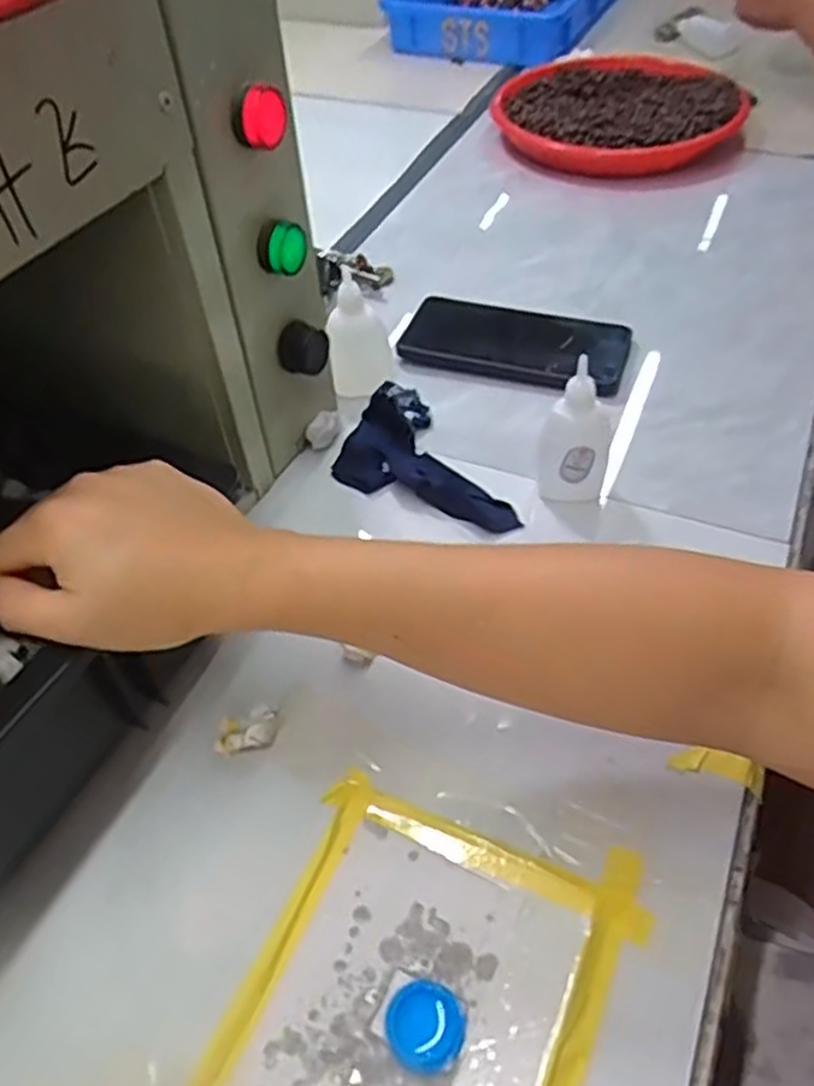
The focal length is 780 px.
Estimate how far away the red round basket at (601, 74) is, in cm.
81.0
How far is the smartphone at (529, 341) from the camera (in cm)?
58.0
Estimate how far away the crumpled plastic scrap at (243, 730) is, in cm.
38.2
